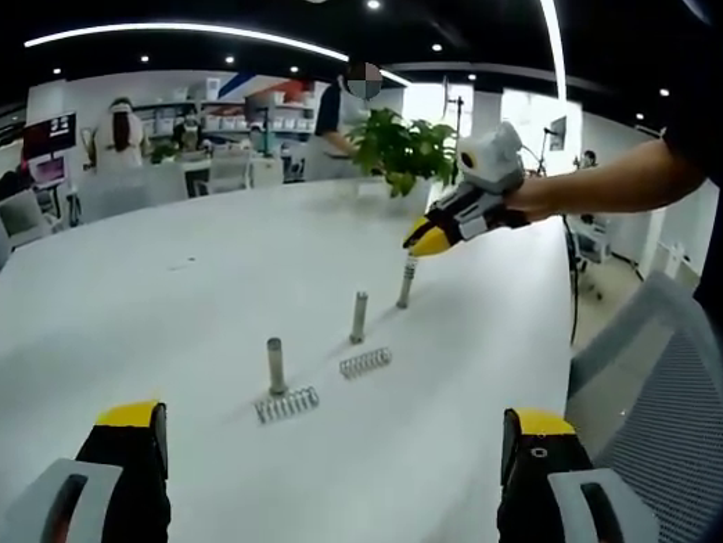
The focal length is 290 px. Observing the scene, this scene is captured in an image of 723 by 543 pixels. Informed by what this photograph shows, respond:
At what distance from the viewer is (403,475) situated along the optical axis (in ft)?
0.565

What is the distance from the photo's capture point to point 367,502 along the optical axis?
0.495 feet

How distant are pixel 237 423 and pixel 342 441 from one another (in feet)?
0.279

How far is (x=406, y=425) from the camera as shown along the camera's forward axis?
0.707 ft

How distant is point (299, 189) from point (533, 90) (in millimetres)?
5110

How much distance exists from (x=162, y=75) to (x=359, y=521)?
5.327m

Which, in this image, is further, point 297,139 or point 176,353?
point 297,139

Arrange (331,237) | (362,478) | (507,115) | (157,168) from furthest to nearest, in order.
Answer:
(507,115)
(157,168)
(331,237)
(362,478)

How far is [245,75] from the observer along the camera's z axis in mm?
4020

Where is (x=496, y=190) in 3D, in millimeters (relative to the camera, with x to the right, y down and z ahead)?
(161, -95, 312)

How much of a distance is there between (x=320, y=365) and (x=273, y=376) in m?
0.061

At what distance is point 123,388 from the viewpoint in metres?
0.192

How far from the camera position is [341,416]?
220 millimetres

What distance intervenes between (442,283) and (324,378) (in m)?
0.280

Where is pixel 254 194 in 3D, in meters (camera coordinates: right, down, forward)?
(-0.403, -0.292, 1.030)

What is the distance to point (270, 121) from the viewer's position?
3508 mm

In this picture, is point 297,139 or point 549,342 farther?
point 297,139

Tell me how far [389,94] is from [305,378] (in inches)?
247.25

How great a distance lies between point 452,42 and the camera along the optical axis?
348.8 centimetres

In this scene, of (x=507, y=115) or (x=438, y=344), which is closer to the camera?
(x=438, y=344)

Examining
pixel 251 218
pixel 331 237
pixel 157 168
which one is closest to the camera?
pixel 331 237

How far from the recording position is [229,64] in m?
3.707

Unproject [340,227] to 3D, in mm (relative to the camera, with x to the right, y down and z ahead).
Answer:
(-51, -105, 701)
